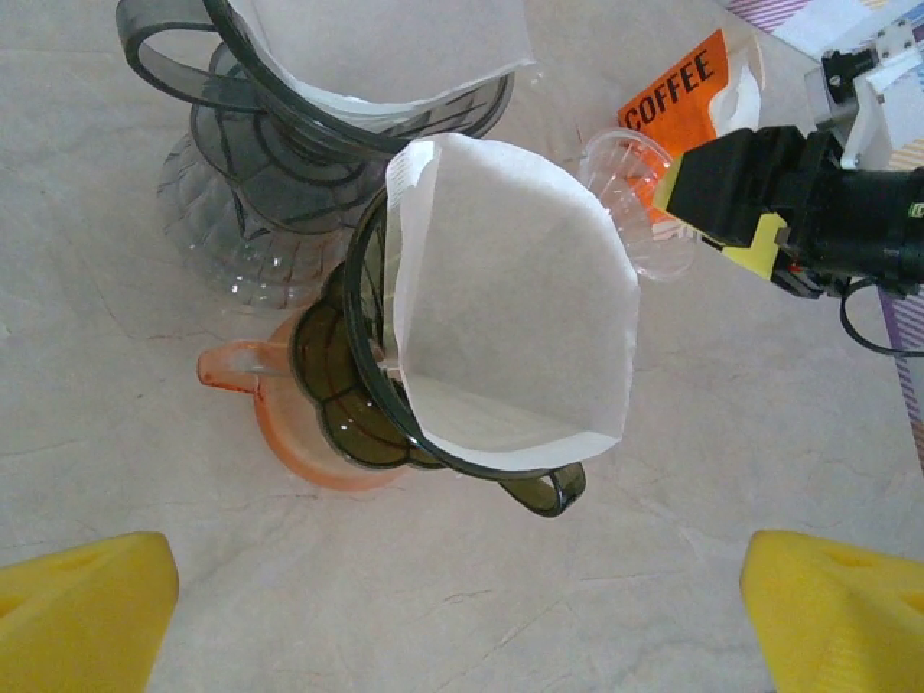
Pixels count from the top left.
An arrow drawn on the photo from the white paper coffee filter to the orange cup points which way horizontally, left or right?
Left
Would a small move of the gripper to the camera's left take it farther from the dark smoky dripper?
No
A hand sweeping in sideways from the right side of the frame would come level with which one first, the orange cup or the white paper coffee filter?
The white paper coffee filter
